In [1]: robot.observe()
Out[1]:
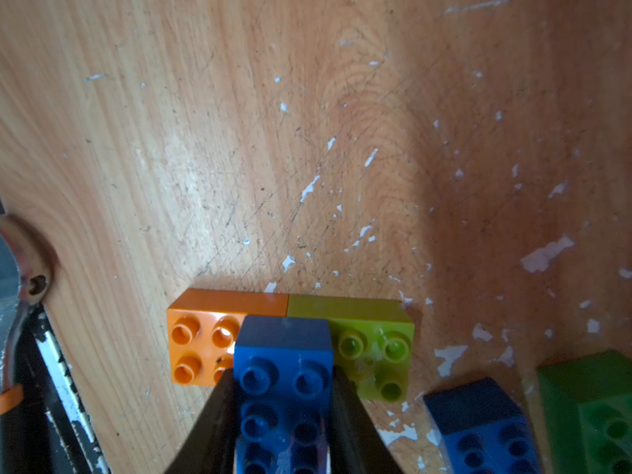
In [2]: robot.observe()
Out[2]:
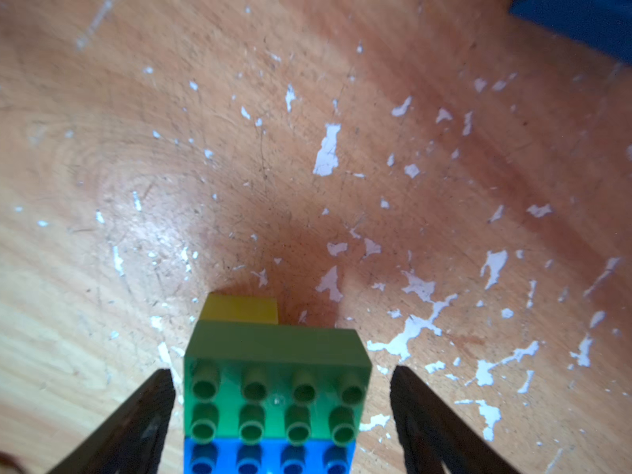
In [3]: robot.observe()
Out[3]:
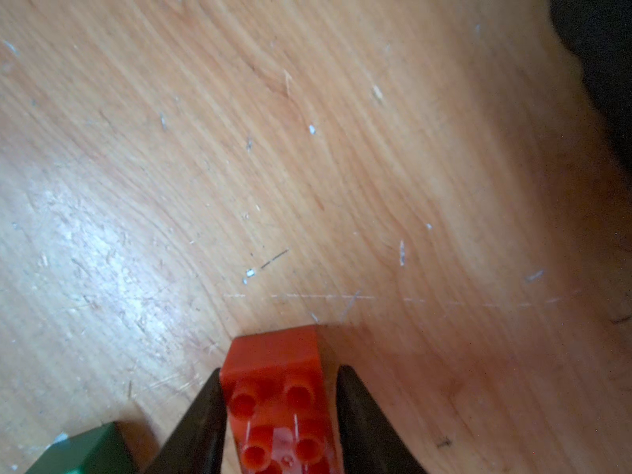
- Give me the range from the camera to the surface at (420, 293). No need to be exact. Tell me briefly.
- The surface at (420, 293) sits about 104 mm away.
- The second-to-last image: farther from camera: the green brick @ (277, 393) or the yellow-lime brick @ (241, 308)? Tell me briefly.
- The yellow-lime brick sits farther back.
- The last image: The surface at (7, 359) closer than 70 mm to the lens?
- nope
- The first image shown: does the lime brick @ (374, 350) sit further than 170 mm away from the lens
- nope
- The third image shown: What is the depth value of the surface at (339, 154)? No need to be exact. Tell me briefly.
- Estimated at 95 mm.
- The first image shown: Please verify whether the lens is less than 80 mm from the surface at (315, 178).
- nope
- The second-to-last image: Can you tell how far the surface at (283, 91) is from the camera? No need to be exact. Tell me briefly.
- Around 101 mm.
